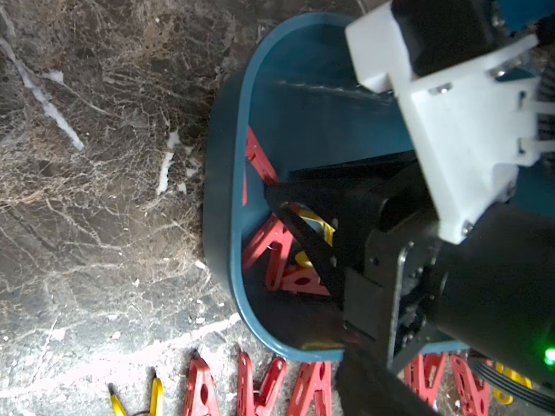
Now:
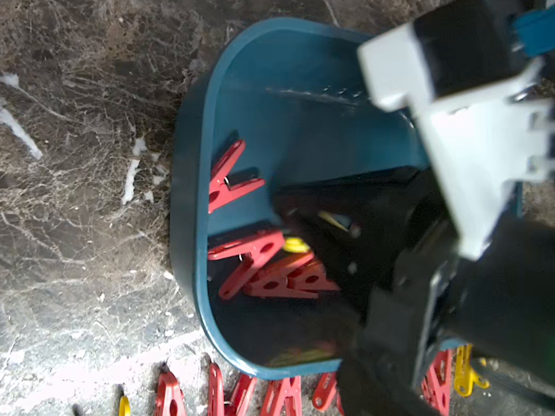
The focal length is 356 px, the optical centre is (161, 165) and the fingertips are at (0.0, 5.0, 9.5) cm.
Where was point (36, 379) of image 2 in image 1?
[75, 356]
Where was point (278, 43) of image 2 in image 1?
[309, 40]
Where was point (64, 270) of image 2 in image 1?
[102, 255]
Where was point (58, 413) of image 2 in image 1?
[95, 390]
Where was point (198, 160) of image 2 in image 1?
[232, 152]
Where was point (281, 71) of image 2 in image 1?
[314, 68]
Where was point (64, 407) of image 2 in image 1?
[100, 385]
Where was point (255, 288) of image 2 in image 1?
[286, 283]
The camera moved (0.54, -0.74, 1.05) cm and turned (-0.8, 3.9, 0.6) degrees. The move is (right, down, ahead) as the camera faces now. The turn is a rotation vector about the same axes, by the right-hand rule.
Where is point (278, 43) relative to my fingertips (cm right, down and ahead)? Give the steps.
Match in image 1: (309, 40)
Lens distortion: small
Without the rotation = (309, 40) rotated by (0.8, -3.9, -0.6) degrees = (281, 36)
Parallax in y = 36 − 43 = -7 px, too small to triangulate
Depth by eye ≈ 18.8 cm
Right of the camera ≈ 6.2 cm
Down from the camera ≈ -6.0 cm
Offset = (right, down, depth) − fingertips = (6.2, -6.0, 18.8) − (0.0, 5.0, 9.5) = (6.2, -11.0, 9.3) cm
Would the fingertips close on that exact spot? no
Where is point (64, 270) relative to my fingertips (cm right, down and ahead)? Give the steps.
Match in image 1: (102, 255)
Lens distortion: small
Without the rotation = (102, 255) rotated by (0.8, -3.9, -0.6) degrees = (78, 252)
Parallax in y = 252 − 270 = -18 px
Pixels from centre = 252 − 165 = 87 px
Depth = (focal length × move down − pixels from centre × move ahead) ÷ parallax = (356 × (-0.74) − 87 × 1.05) ÷ (-18) = (-263.44 − 91.35) ÷ (-18) = -354.79 ÷ (-18) = 19.7 cm
Right of the camera ≈ -5.4 cm
Down from the camera ≈ 5.4 cm
Offset = (right, down, depth) − fingertips = (-5.4, 5.4, 19.7) − (0.0, 5.0, 9.5) = (-5.4, 0.4, 10.2) cm
Would the fingertips close on that exact spot? no
